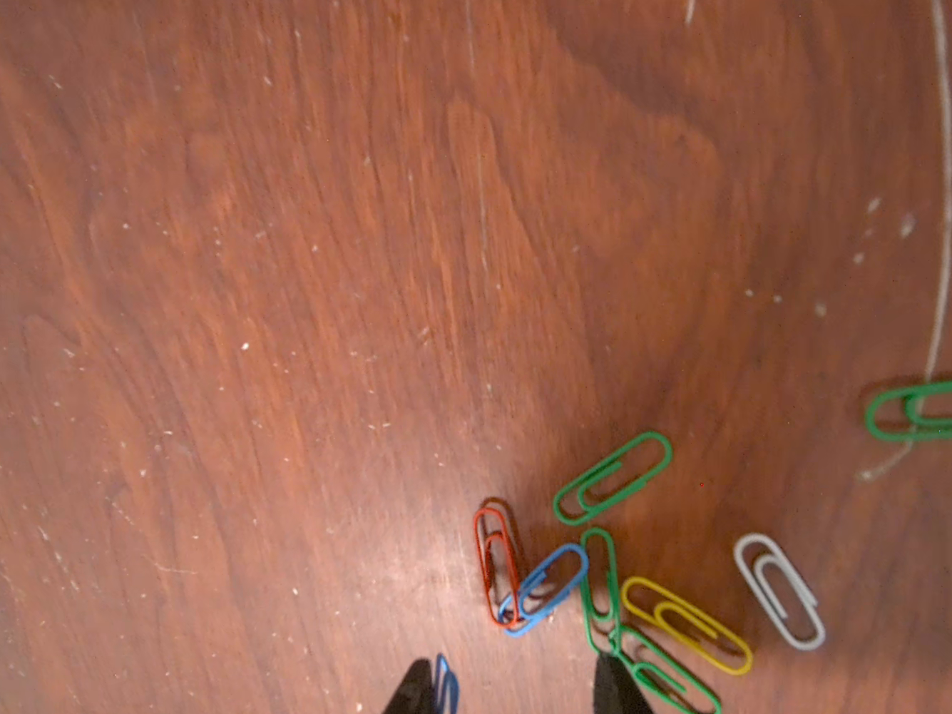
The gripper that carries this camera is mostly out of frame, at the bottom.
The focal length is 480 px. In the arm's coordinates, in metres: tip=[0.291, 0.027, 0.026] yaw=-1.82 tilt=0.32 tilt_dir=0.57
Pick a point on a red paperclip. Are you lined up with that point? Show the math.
Red paperclip: at (484, 536)
Where the gripper would land: (542, 625)
Error right in the image ≈ -0.014 m
Error up in the image ≈ 0.019 m
Image right, in the arm's axes = (cos(yaw), sin(yaw)) = (cos(-1.82), sin(-1.82)) = (-0.247, -0.969)
Image up, in the arm's axes = (-sin(yaw), cos(yaw)) = (0.969, -0.247)
Move = error right × image right + error up × image up = -0.014 × (-0.247, -0.969) + 0.019 × (0.969, -0.247) = (0.022, 0.009) m
New position = tip + move = (0.291, 0.027) + (0.022, 0.009) = (0.313, 0.036) m
Length of the move = √(0.022² + 0.009²) = 0.024 m
Lined up (within 0.02 m)? 0.024 ≥ 0.02, so no
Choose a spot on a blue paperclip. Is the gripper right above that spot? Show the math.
Blue paperclip: at (532, 580)
Where the gripper would land: (542, 625)
Error right in the image ≈ -0.003 m
Error up in the image ≈ 0.012 m
Image right, in the arm's axes = (cos(yaw), sin(yaw)) = (cos(-1.82), sin(-1.82)) = (-0.247, -0.969)
Image up, in the arm's axes = (-sin(yaw), cos(yaw)) = (0.969, -0.247)
Move = error right × image right + error up × image up = -0.003 × (-0.247, -0.969) + 0.012 × (0.969, -0.247) = (0.012, 0.000) m
New position = tip + move = (0.291, 0.027) + (0.012, 0.000) = (0.303, 0.027) m
Length of the move = √(0.012² + 0.000²) = 0.012 m
Lined up (within 0.02 m)? 0.012 < 0.02, so yes
